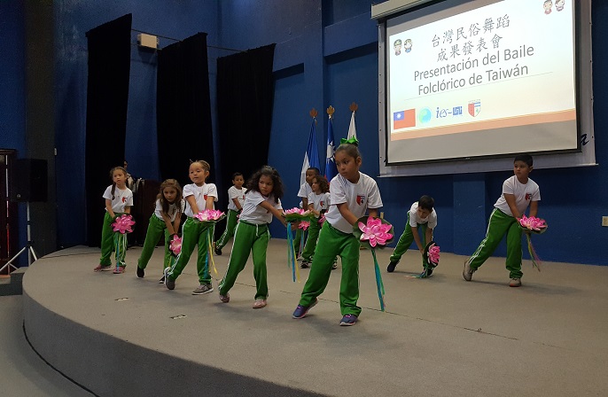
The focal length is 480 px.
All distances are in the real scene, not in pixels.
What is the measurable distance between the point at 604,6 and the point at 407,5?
2572 mm

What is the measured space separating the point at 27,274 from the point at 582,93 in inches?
260

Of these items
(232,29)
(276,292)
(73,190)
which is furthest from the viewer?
(232,29)

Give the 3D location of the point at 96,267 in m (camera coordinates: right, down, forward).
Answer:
(-2.46, 0.81, 5.73)

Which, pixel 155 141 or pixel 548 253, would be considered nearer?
pixel 548 253

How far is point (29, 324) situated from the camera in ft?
12.8

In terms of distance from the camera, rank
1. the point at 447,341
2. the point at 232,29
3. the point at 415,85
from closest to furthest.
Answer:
the point at 447,341 → the point at 415,85 → the point at 232,29

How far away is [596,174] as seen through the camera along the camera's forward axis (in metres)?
5.72

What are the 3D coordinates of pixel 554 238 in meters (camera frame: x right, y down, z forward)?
(3.17, 0.51, 6.12)

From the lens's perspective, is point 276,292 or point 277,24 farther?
point 277,24

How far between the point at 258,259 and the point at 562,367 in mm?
2068

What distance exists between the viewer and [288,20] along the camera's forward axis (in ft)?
30.9

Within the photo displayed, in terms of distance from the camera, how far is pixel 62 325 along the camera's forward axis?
313 cm

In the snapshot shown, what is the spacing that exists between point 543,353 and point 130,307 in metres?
2.71

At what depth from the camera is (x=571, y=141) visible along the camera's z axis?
5.71 meters

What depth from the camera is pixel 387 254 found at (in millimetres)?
6926

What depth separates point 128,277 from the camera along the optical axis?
503 cm

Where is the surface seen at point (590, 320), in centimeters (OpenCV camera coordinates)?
(184, 78, 310)

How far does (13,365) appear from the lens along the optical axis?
3.36 m

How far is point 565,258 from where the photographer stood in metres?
6.02

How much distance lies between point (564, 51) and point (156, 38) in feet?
23.5

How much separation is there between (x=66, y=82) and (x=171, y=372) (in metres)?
7.69

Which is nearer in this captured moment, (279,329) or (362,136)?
(279,329)
